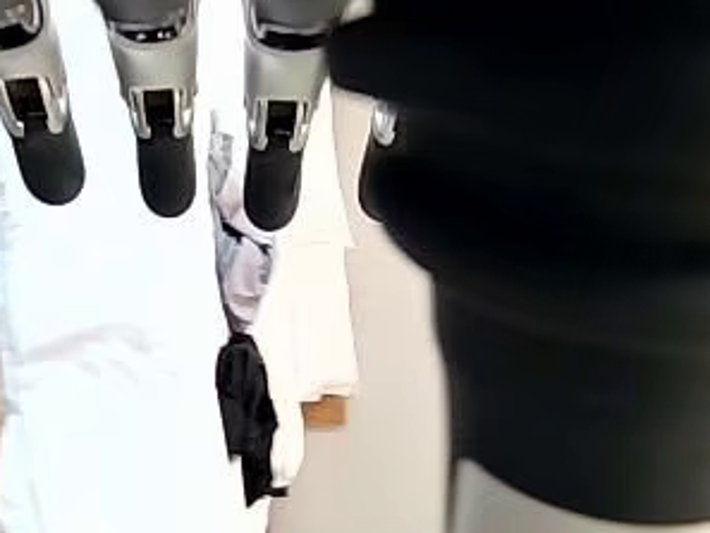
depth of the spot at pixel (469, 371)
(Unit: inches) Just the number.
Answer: 3.3
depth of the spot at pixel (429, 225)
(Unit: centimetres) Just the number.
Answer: 7.7
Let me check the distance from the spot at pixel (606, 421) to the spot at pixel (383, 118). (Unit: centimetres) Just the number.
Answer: 3.8
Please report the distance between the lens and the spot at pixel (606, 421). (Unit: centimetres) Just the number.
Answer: 7.6
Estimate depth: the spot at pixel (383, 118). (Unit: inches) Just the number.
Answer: 3.2
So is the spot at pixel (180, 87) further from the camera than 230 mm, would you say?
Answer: No
